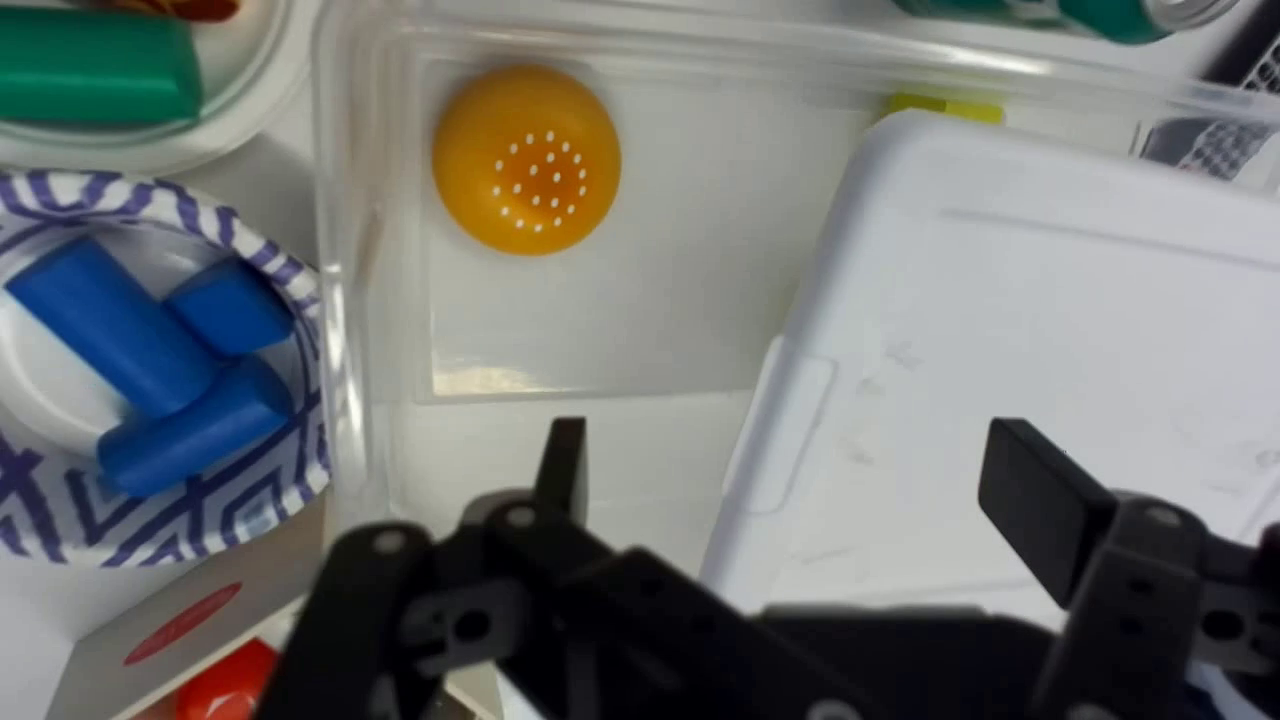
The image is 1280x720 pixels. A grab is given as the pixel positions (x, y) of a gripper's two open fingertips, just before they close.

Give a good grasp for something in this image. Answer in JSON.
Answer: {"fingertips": [[514, 34], [542, 271]]}

